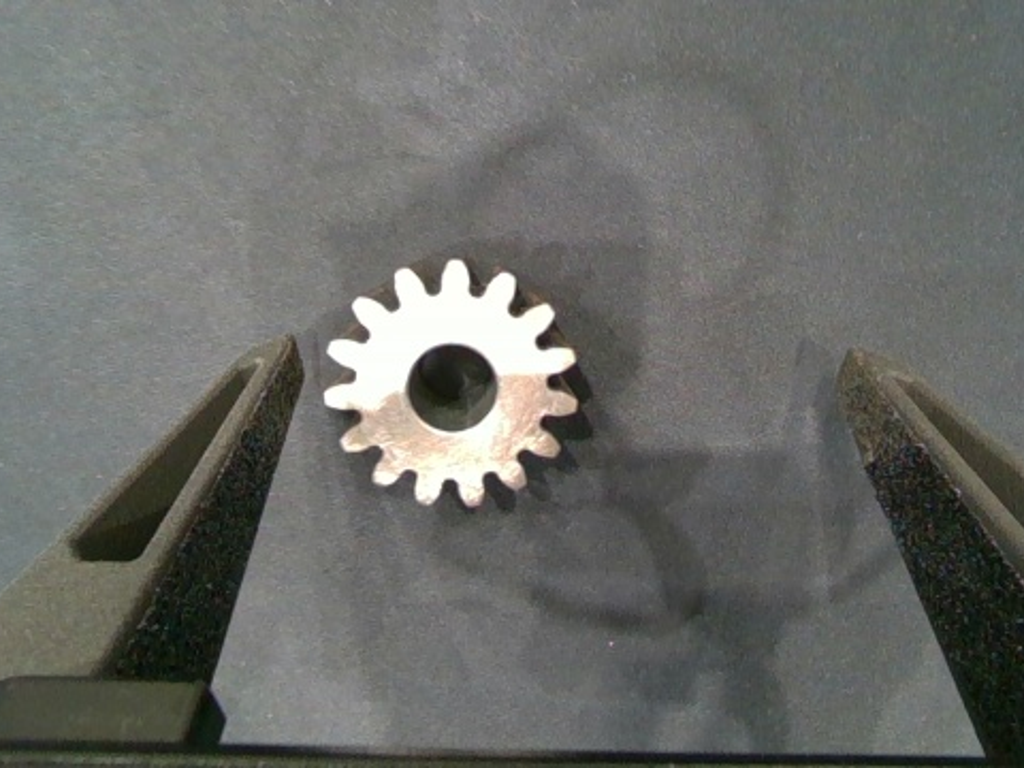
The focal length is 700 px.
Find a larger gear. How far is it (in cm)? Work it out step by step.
Pixel: (457, 327)
Edge pixels: (406, 270), (487, 474)
Span in pixels = sqrt((487 - 406)^2 + (474 - 270)^2) = 219 px
True span ≈ 3.8 cm
Distance = focal length * true span / span in pixels = 700 * 3.8 / 219 = 12.1 cm
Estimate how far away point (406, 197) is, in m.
0.135
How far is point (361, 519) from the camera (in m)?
0.148
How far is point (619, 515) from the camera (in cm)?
15.1
